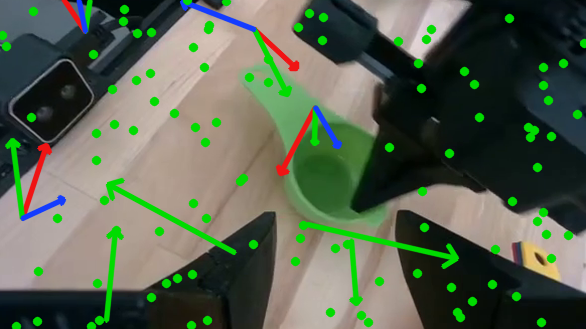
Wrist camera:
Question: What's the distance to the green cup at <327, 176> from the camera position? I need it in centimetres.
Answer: 24.4 cm

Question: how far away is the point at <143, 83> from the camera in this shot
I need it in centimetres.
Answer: 24.4 cm

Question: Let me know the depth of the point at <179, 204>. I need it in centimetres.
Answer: 22.0 cm

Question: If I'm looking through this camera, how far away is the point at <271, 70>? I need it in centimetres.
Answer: 23.0 cm

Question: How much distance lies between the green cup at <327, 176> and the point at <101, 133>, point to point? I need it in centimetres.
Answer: 16.0 cm

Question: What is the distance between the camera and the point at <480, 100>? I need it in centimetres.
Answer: 10.9 cm

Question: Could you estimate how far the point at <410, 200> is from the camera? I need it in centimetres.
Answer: 26.5 cm

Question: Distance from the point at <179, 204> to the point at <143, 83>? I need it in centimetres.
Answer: 9.6 cm

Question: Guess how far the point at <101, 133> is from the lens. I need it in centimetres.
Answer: 22.4 cm

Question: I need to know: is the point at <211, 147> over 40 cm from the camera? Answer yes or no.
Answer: No

